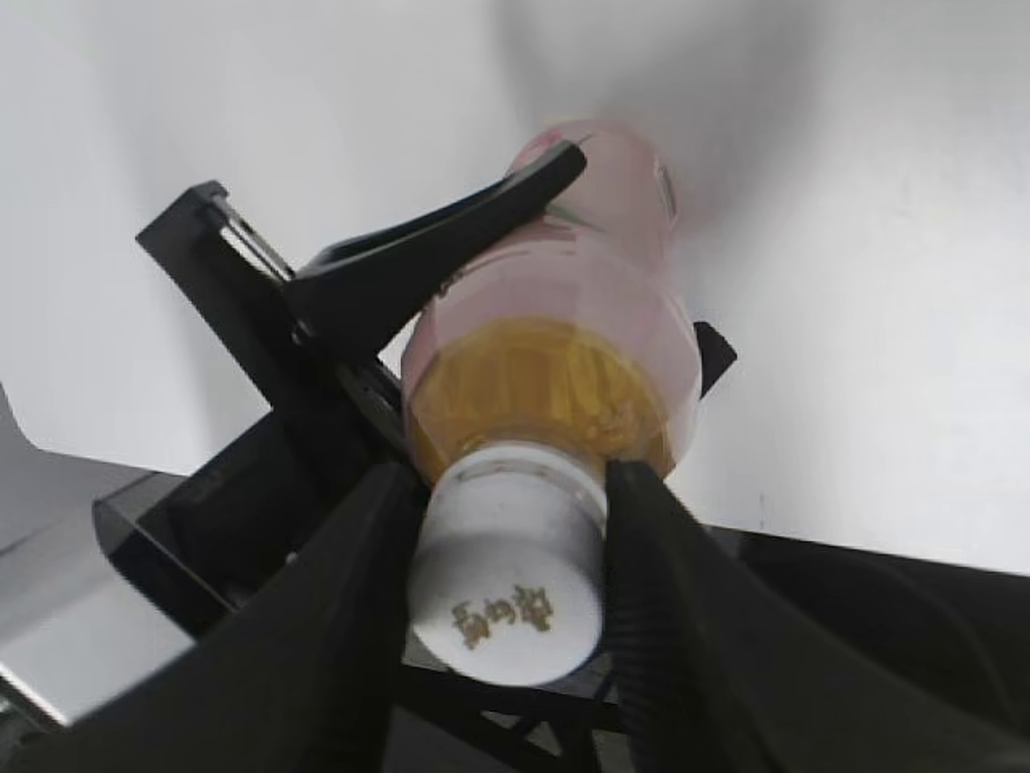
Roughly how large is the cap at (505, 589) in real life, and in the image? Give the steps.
Physical span ≈ 3.1 cm
Endpoints: (502, 683), (512, 443)
Span in the image = √((512 - 502)² + (683 - 443)²) = 240 px
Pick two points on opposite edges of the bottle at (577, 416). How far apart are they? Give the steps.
Physical span ≈ 5.1 cm
Endpoints: (411, 341), (675, 460)
Span in the image = √((675 - 411)² + (460 - 341)²) = 290 px
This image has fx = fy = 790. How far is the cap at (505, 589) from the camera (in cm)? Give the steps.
Distance from the camera = focal length · physical span / span in the image = 790 · 3.1 / 240 = 10.2 cm
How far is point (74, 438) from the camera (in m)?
0.63
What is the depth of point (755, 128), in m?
0.28
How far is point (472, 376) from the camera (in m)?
0.13
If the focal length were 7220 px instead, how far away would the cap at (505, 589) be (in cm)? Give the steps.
Distance from the camera = focal length · physical span / span in the image = 7220 · 3.1 / 240 = 93.3 cm
